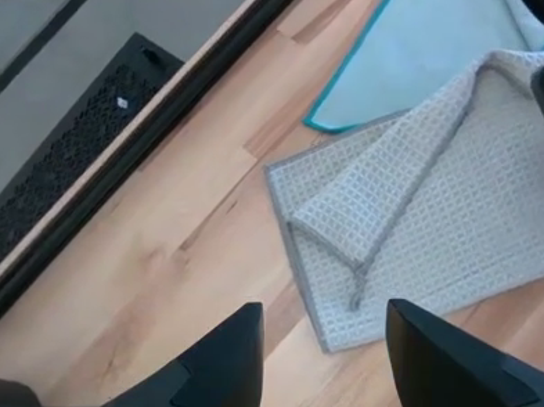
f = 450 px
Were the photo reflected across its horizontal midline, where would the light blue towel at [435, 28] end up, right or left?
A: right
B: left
A
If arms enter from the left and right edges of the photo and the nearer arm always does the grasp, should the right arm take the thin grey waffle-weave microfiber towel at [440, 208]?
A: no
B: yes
B
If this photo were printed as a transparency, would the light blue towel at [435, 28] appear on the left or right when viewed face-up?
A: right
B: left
A
